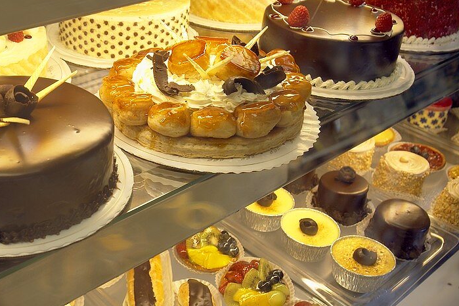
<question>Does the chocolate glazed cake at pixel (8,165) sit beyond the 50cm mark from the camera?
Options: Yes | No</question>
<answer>Yes</answer>
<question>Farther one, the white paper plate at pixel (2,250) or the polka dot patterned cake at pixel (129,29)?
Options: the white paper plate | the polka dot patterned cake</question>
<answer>the polka dot patterned cake</answer>
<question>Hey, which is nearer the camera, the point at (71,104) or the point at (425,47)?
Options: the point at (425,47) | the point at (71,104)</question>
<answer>the point at (71,104)</answer>
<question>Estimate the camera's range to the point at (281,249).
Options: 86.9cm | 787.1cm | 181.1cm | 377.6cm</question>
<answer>181.1cm</answer>
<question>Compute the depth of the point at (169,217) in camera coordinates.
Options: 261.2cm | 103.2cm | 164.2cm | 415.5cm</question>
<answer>103.2cm</answer>
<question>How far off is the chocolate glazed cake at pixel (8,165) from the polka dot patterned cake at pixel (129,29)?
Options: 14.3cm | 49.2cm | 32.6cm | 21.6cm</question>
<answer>49.2cm</answer>
